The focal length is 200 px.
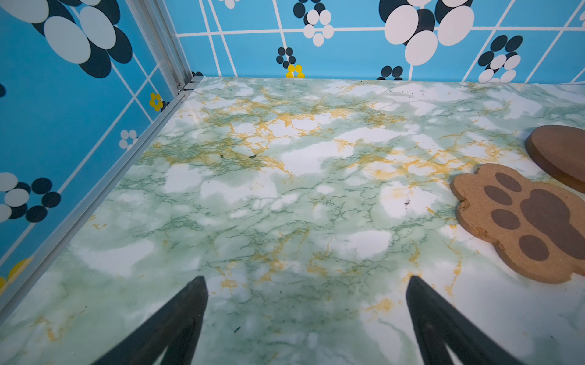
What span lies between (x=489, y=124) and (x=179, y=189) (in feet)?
1.357

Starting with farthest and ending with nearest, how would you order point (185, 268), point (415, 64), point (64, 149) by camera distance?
point (415, 64) → point (64, 149) → point (185, 268)

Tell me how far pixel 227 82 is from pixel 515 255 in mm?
443

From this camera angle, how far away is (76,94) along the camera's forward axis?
0.861ft

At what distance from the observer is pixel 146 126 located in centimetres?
37.0

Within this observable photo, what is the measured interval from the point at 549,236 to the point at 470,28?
344 millimetres

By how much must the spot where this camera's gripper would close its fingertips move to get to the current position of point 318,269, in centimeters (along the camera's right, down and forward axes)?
(1.2, 2.7, 7.7)

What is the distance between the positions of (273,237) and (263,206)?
0.035 m

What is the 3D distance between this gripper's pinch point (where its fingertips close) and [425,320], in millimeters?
50

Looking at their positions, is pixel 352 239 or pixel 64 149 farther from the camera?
pixel 64 149

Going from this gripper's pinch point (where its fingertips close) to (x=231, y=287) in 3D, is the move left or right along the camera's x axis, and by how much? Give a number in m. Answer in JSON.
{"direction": "left", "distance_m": 0.058}

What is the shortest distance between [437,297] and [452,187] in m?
0.177

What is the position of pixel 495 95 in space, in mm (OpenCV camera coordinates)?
(316, -114, 340)

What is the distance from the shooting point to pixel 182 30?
38.4 cm

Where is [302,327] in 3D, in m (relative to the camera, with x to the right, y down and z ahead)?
(-0.002, 0.106, 0.147)

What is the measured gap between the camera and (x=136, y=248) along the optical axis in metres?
0.185

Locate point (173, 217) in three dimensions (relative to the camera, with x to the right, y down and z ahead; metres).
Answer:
(-0.132, 0.045, 0.205)

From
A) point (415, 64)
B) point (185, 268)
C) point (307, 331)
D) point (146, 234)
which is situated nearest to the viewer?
point (307, 331)

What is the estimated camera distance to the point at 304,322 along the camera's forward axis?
148 millimetres

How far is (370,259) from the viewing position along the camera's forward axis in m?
0.176

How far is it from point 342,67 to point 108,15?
38.0 cm

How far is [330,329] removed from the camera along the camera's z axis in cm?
14.5

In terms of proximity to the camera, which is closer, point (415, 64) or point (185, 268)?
point (185, 268)

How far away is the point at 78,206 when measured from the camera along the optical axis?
0.869ft

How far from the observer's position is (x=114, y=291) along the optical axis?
163 millimetres

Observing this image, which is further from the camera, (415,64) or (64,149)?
(415,64)

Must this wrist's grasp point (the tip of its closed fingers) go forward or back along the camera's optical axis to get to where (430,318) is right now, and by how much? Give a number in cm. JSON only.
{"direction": "back", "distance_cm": 1.7}
